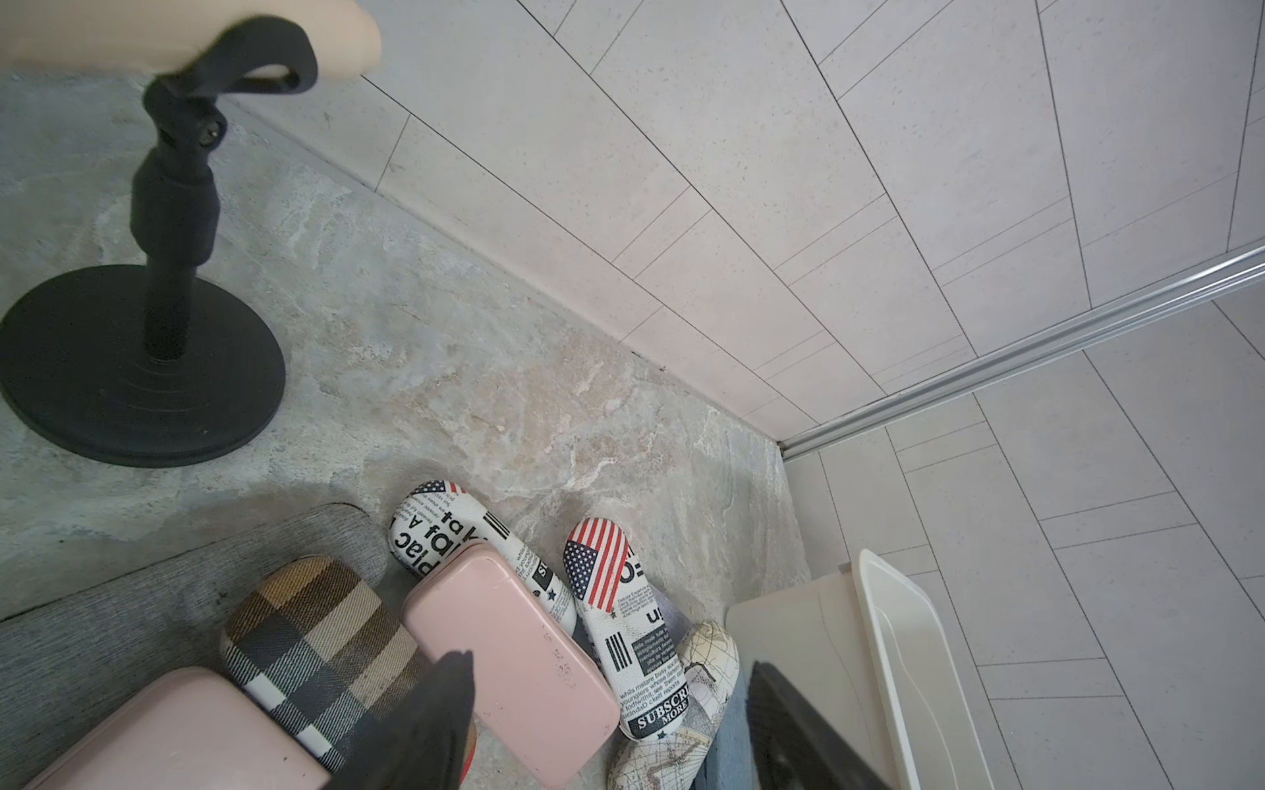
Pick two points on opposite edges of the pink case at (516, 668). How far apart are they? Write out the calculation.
Actual span ~ 16.6 cm
Endpoints: (435, 572), (591, 755)
Apparent span = sqrt((591 - 435)**2 + (755 - 572)**2) = 240 px
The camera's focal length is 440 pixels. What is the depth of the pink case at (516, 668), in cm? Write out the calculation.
Depth = focal length * actual span / apparent span = 440 * 16.6 / 240 = 30.4 cm
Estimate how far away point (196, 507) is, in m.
0.240
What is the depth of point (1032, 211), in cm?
47.1
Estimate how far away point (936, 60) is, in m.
0.359
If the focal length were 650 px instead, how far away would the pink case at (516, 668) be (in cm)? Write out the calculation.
Depth = focal length * actual span / apparent span = 650 * 16.6 / 240 = 45.0 cm
